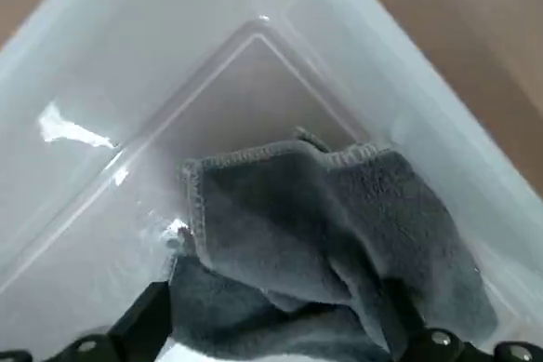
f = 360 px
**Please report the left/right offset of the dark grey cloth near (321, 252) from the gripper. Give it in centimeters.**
right by 1.8 cm

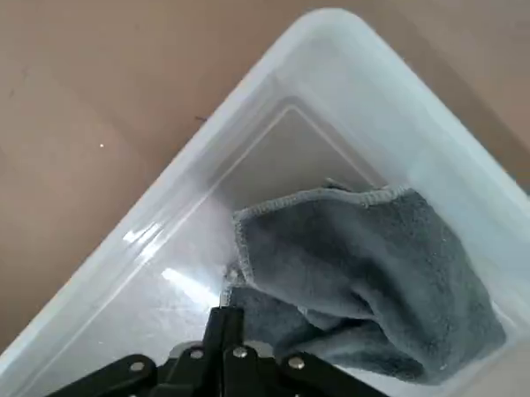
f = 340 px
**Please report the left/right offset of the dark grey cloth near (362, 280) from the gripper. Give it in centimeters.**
right by 6.8 cm

